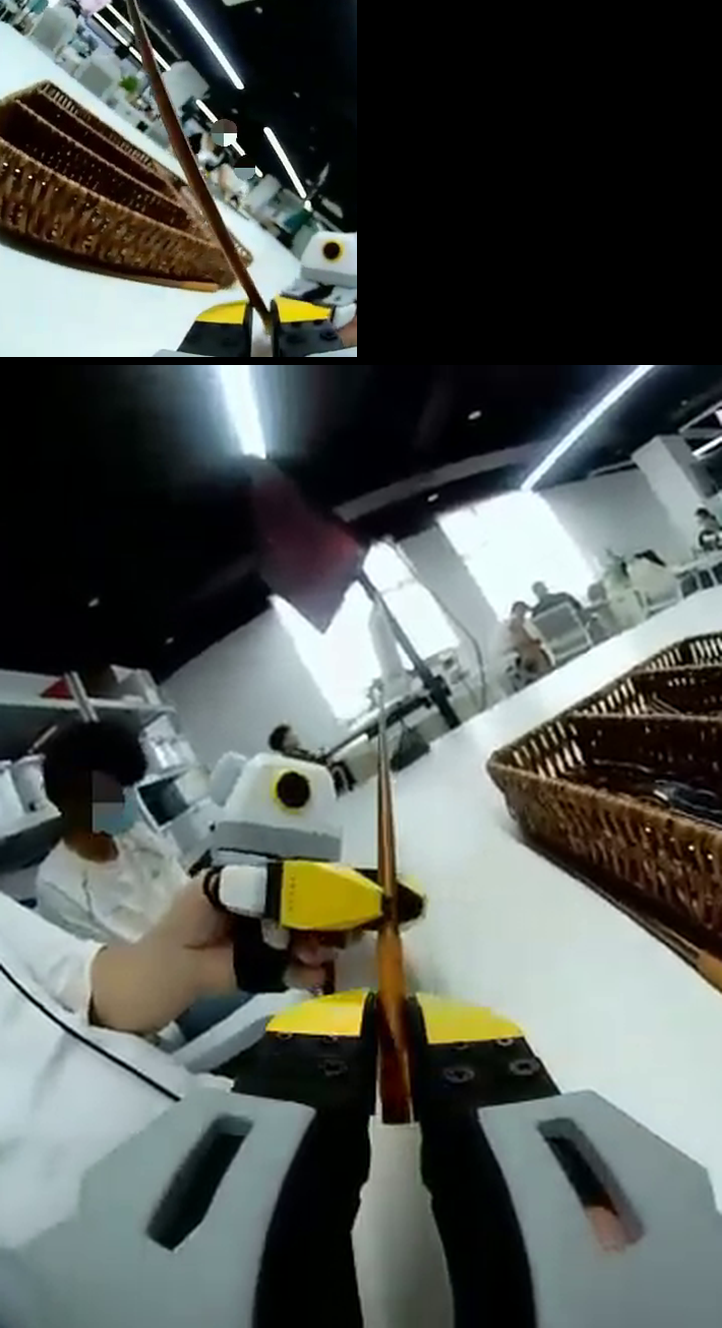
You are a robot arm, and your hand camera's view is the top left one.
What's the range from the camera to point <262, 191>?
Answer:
4.16 m
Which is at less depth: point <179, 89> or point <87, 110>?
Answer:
Point <87, 110>
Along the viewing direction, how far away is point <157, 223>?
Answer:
0.16 m
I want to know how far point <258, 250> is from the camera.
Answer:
0.63 m
